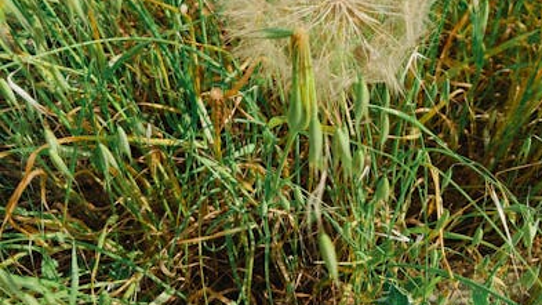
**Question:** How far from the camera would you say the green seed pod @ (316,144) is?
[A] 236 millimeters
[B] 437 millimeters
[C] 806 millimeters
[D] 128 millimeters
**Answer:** B

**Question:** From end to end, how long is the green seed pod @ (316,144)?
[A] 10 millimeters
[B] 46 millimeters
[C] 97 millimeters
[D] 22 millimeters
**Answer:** D

